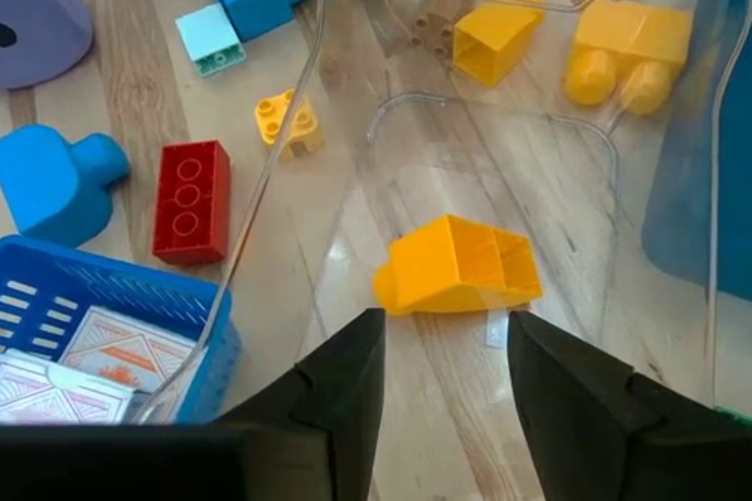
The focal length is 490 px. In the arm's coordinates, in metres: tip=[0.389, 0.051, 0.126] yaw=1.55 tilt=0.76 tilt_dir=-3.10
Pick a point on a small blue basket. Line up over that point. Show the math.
Small blue basket: pixel (38, 283)
Where the gripper would land: (441, 397)
Gap right in the picture ≈ -0.188 m
Gap up in the picture ≈ 0.046 m
Picture right, in the arm's axes = (cos(yaw), sin(yaw)) = (cos(1.55), sin(1.55)) = (0.021, 1.000)
Picture up, in the arm's axes = (-sin(yaw), cos(yaw)) = (-1.000, 0.021)
Move = gap right × picture right + gap up × picture up = -0.188 × (0.021, 1.000) + 0.046 × (-1.000, 0.021) = (-0.050, -0.187) m
New position = tip + move = (0.389, 0.051) + (-0.050, -0.187) = (0.339, -0.136) m
Distance to move = √((-0.050)² + (-0.187)²) = 0.194 m
Lined up before moving (within 0.02 m)? 0.194 ≥ 0.02, so no
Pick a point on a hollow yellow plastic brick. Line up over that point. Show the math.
Hollow yellow plastic brick: pixel (459, 268)
Where the gripper would land: (441, 397)
Gap right in the picture ≈ 0.008 m
Gap up in the picture ≈ 0.044 m
Picture right, in the arm's axes = (cos(yaw), sin(yaw)) = (cos(1.55), sin(1.55)) = (0.021, 1.000)
Picture up, in the arm's axes = (-sin(yaw), cos(yaw)) = (-1.000, 0.021)
Move = gap right × picture right + gap up × picture up = 0.008 × (0.021, 1.000) + 0.044 × (-1.000, 0.021) = (-0.044, 0.009) m
New position = tip + move = (0.389, 0.051) + (-0.044, 0.009) = (0.345, 0.060) m
Distance to move = √((-0.044)² + 0.009²) = 0.045 m
Lined up before moving (within 0.02 m)? 0.045 ≥ 0.02, so no
